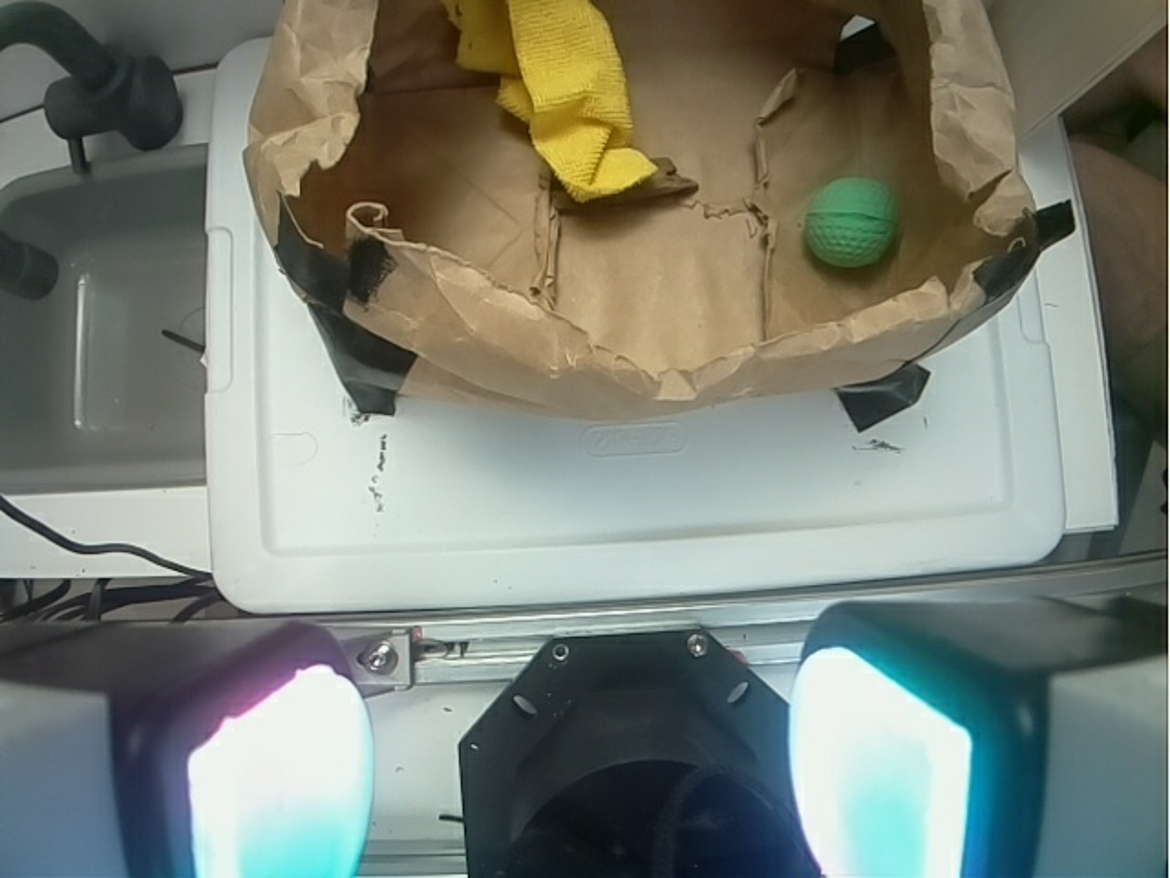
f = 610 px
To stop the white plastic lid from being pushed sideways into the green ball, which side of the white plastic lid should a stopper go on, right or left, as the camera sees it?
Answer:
right
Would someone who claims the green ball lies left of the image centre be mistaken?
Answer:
yes
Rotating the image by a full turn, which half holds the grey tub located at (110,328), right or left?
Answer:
left
